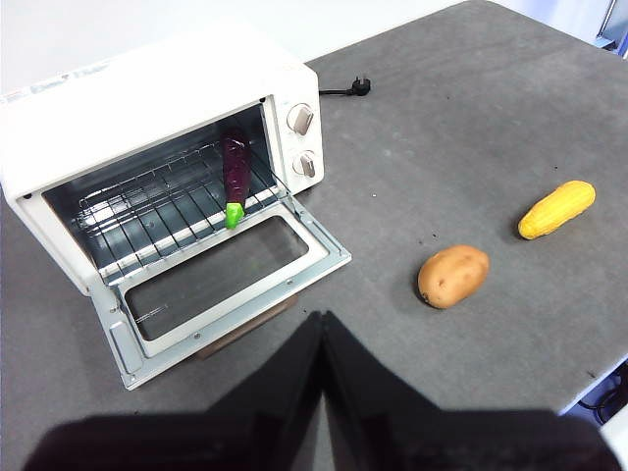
**Question:** What is the depth value of the dropped-open door at pixel (227, 285) (cm)?
**Answer:** approximately 59 cm

**Question:** Please report the distance between the lens and pixel (221, 259). Give it in cm.
**Answer:** approximately 62 cm

**Question:** How far into the scene is pixel (271, 301), counting from the camera (cm)?
**Answer:** approximately 52 cm

